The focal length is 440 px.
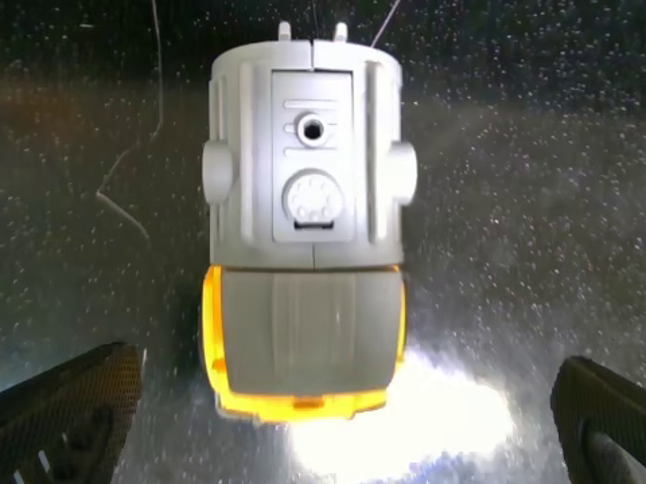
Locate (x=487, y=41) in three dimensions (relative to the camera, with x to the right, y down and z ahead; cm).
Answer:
(6.5, -7.9, 17.1)

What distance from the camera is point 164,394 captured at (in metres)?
0.153

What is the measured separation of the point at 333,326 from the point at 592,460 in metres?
0.056

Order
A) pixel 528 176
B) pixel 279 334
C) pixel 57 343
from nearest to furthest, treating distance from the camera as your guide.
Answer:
pixel 279 334 → pixel 57 343 → pixel 528 176

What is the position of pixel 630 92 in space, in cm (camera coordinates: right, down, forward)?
(12.7, -6.2, 17.8)

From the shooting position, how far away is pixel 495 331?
0.552 feet

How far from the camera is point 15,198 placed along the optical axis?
150mm

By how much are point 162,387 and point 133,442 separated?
2.1 cm

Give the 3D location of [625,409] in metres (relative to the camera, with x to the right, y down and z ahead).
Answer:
(0.052, 0.029, 0.075)

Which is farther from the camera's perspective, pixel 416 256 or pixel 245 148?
pixel 416 256

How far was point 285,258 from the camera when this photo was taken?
90 mm

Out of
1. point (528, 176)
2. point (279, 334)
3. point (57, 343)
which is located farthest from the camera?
point (528, 176)

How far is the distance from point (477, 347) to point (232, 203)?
0.390 ft

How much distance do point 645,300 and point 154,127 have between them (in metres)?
0.204

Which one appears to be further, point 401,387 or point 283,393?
point 401,387

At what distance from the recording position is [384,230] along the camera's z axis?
0.093 meters

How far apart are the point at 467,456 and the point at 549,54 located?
162mm

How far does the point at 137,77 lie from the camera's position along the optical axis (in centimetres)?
15.5

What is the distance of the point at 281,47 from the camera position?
0.091 m

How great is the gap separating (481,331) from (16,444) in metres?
0.149

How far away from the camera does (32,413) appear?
6.7 centimetres

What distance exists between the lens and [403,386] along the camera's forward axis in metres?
0.163

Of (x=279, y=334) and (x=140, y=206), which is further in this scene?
(x=140, y=206)
